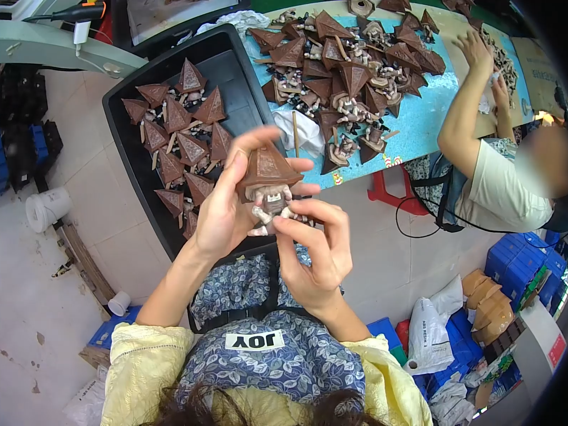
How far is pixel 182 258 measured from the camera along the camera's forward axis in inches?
8.49

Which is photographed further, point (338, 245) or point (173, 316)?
point (173, 316)

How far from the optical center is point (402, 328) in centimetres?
151.1

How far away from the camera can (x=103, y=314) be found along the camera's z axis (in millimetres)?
1230

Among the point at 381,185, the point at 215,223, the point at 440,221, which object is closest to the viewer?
the point at 215,223

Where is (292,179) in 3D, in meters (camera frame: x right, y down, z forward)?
(0.008, -0.031, 0.202)

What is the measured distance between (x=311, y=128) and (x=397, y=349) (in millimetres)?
1620

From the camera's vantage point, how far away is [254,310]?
36.6 cm

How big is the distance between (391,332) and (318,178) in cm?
159.8

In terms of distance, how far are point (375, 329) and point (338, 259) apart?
5.468ft

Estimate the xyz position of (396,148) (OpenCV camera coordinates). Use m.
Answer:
(0.277, -0.155, 0.467)

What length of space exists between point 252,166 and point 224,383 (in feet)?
0.65

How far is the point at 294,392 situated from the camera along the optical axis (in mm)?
149

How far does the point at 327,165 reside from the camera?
45.1 cm

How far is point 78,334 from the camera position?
869 mm

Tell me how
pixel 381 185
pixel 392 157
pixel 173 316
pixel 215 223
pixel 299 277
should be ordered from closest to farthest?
pixel 215 223 < pixel 299 277 < pixel 173 316 < pixel 392 157 < pixel 381 185

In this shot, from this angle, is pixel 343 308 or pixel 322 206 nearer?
pixel 322 206

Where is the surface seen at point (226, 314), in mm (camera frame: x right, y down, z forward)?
(-103, 189, 368)

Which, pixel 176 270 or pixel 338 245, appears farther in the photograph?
pixel 176 270

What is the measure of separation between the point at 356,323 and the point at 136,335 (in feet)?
1.04

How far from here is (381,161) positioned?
47.9cm

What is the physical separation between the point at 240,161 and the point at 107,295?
1859mm

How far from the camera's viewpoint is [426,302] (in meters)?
1.43
